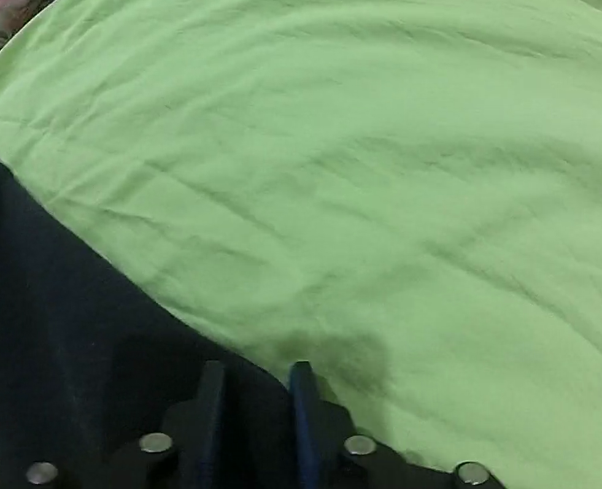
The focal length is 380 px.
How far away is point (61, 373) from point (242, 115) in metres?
0.13

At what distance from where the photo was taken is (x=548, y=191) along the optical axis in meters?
0.12

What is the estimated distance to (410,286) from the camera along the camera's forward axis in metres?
0.12

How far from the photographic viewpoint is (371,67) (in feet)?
0.47

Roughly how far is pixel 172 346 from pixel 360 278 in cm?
6.6

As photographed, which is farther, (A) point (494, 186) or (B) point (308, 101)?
(B) point (308, 101)

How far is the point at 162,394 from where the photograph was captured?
106 mm

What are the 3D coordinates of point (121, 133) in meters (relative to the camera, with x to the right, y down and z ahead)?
(-0.089, -0.058, 0.172)

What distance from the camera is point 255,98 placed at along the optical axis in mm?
155

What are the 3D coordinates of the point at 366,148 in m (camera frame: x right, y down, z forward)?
(0.025, -0.035, 0.136)

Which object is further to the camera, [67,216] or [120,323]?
[67,216]

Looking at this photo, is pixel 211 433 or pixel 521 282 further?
pixel 521 282

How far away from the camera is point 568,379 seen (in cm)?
9.9

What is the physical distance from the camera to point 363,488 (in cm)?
6.6

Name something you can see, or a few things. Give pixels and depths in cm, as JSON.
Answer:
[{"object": "wrinkly green sheet", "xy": [382, 148], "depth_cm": 13.5}]

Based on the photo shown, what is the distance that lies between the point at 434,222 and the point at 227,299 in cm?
7.8

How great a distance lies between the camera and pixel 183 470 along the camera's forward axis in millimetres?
67

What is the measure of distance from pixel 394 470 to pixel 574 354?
81 mm
